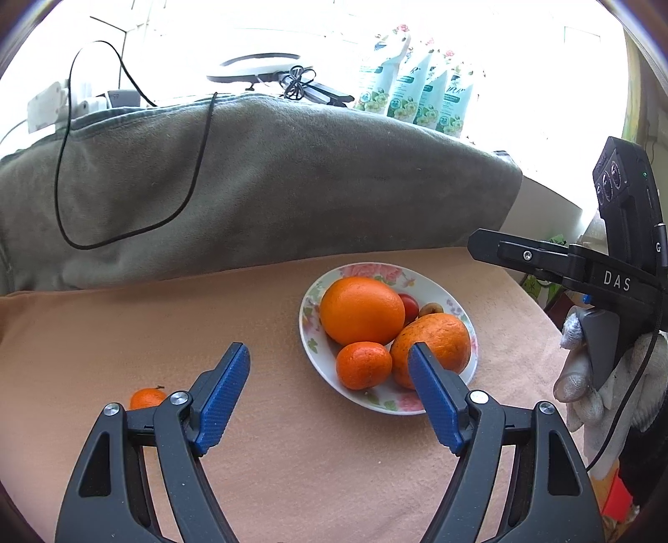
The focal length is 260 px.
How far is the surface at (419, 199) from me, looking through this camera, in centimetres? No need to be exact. 31
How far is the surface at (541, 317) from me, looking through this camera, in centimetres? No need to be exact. 31
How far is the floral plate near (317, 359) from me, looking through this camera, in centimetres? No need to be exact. 19
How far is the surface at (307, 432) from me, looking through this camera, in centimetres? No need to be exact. 17
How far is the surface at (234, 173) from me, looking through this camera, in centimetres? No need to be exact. 21
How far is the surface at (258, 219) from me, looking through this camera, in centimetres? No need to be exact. 23
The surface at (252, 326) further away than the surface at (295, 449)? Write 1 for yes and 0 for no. 1
